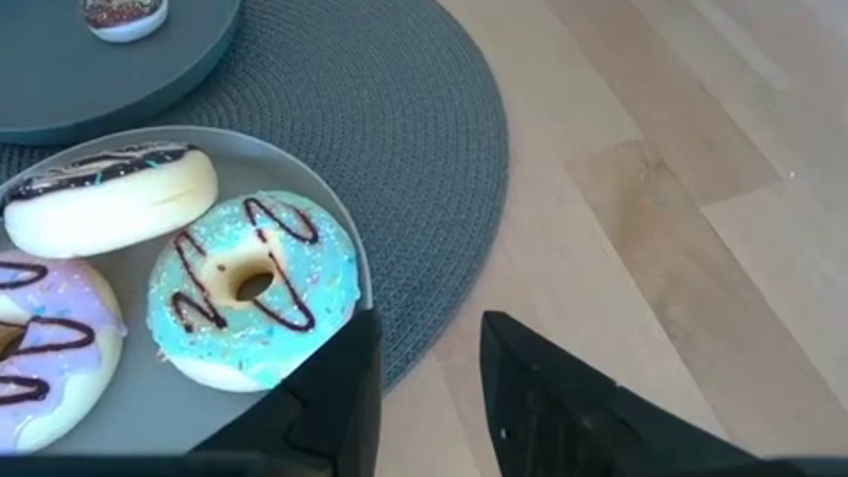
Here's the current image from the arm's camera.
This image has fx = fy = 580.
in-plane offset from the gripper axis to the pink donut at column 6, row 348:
16.0 centimetres left, 5.8 centimetres down.
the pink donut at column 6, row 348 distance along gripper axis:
9.9 centimetres.
